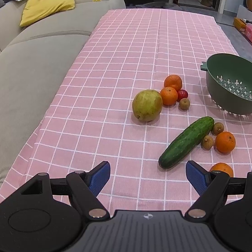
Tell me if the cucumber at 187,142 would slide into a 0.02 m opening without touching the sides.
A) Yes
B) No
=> B) No
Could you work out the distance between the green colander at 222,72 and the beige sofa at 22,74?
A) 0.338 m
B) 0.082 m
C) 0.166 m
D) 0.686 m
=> D) 0.686 m
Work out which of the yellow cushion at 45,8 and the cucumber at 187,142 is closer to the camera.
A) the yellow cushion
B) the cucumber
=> B) the cucumber
